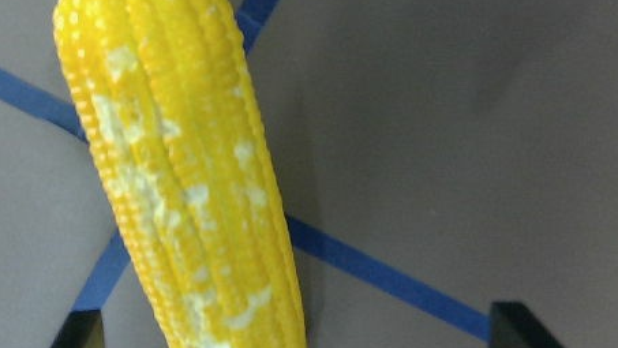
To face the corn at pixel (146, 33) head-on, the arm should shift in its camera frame up.
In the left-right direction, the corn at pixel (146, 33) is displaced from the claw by 3.7 centimetres to the left.
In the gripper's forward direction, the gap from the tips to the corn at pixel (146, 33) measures 0.7 centimetres.
